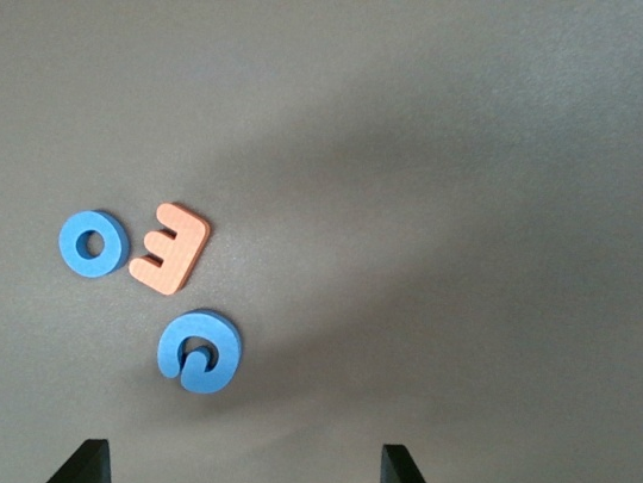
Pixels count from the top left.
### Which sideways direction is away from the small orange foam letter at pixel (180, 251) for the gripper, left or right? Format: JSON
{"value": "right"}

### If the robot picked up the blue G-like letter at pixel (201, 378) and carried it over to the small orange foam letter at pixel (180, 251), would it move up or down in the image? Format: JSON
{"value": "up"}

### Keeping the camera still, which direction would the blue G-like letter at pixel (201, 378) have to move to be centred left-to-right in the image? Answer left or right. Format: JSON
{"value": "right"}

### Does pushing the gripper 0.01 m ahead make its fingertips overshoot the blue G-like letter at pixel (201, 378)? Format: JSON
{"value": false}

